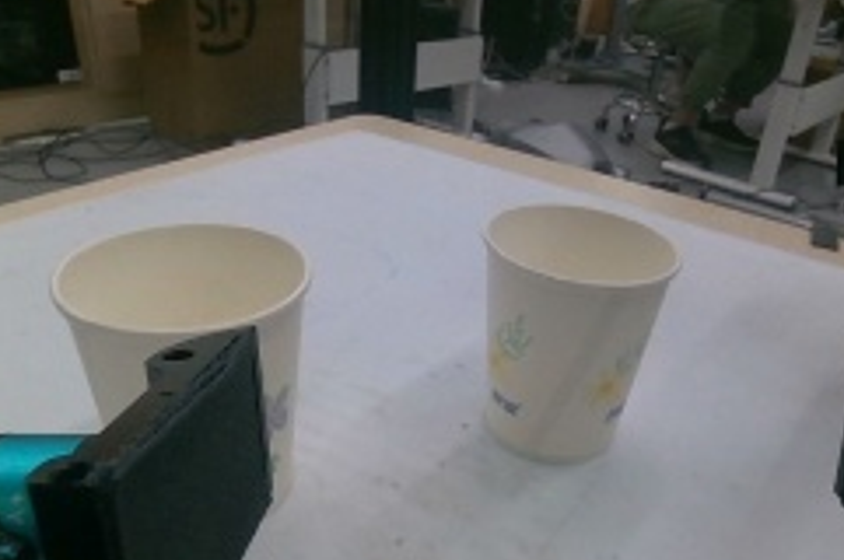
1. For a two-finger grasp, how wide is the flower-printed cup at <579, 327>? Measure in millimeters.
57 millimeters
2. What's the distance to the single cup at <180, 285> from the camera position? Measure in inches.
9.9 inches
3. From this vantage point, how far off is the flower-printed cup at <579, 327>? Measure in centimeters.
25.3 centimeters
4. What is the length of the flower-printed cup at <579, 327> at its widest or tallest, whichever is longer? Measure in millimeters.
98 millimeters
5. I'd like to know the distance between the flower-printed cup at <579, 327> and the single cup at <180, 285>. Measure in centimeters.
13.3 centimeters
